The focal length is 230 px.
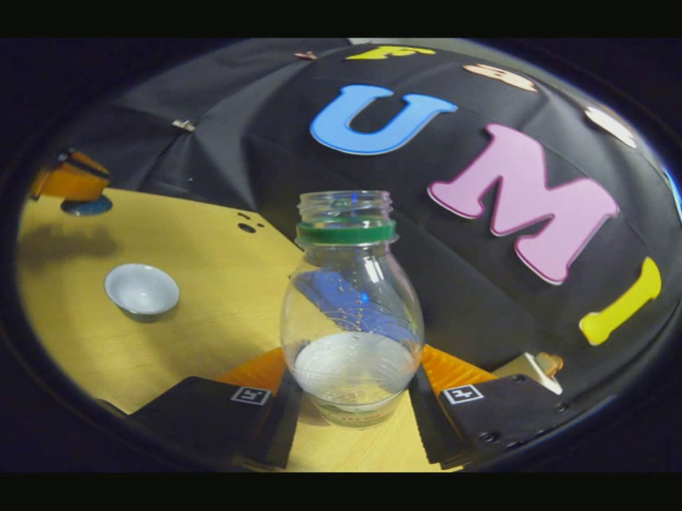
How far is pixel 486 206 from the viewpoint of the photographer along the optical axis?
1.482 ft

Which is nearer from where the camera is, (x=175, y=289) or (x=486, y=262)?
(x=175, y=289)

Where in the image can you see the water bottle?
[352,312]

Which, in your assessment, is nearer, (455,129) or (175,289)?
(175,289)

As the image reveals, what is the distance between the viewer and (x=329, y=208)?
3.28 inches

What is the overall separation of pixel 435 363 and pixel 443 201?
1.600 ft

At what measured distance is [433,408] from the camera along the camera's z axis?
0.069 meters

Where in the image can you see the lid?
(87,206)

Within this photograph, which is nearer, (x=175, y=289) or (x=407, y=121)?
(x=175, y=289)

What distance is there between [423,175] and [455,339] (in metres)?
0.473

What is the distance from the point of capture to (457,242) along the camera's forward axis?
496mm

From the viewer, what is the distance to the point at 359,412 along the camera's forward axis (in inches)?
3.58

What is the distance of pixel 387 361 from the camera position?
0.086m

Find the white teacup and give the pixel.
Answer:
(143, 288)

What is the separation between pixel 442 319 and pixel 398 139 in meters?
0.541

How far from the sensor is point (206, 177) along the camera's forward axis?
2.426 feet

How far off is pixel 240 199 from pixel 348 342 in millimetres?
828

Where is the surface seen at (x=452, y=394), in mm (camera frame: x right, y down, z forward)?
(43, 60, 67)

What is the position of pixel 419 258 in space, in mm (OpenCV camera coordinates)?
(191, 5, 548)

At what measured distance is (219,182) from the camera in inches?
29.54
